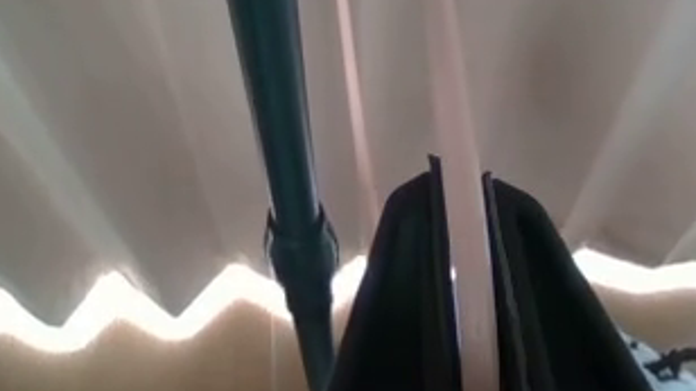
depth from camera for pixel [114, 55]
71.1 cm
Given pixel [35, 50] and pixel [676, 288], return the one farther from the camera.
pixel [676, 288]
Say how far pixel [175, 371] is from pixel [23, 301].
22.5 cm
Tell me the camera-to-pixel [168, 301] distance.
107.9 cm
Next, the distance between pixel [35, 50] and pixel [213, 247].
43.9 cm
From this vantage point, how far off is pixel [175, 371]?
105.4 cm
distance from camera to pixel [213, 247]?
107.2 cm
